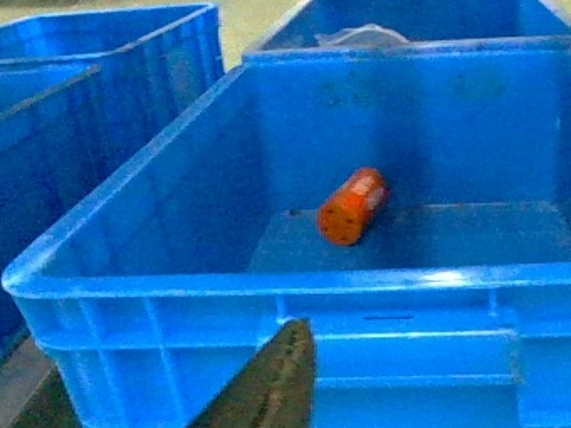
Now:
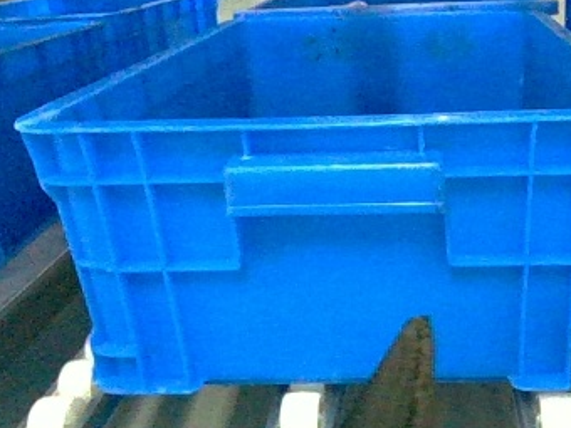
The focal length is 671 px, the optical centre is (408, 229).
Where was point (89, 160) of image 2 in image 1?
[94, 324]
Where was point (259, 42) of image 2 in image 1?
[270, 89]
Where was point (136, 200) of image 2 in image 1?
[151, 362]
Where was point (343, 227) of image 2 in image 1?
[396, 389]
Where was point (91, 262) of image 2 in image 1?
[99, 425]
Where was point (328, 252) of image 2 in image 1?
[377, 414]
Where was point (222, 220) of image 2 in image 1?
hidden
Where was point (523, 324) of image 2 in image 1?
out of view
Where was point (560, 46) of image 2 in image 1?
out of view
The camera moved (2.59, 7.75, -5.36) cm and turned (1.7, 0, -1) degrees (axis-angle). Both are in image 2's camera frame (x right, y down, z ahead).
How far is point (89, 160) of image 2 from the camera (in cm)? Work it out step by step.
In image 1: (94, 324)
Lens distortion: small
Without the rotation = (94, 324) rotated by (-1.7, 0, 1) degrees = (91, 339)
Parallax in y = 339 - 160 = 179 px
Pixels from centre = 339 - 229 = 110 px
Depth = (focal length * move down - pixels from centre * move ahead) / parallax = (671 * 7.75 - 110 * (-5.36)) / 179 = (5200.25 - (-589.6)) / 179 = 5789.85 / 179 = 32.3 cm
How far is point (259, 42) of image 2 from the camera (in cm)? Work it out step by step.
In image 1: (270, 89)
Lens distortion: small
Without the rotation = (270, 89) rotated by (-1.7, 0, 1) degrees = (273, 107)
Parallax in y = 107 - 42 = 65 px
Pixels from centre = 107 - 229 = -122 px
Depth = (focal length * move down - pixels from centre * move ahead) / parallax = (671 * 7.75 - (-122) * (-5.36)) / 65 = (5200.25 - 653.92) / 65 = 4546.33 / 65 = 69.9 cm
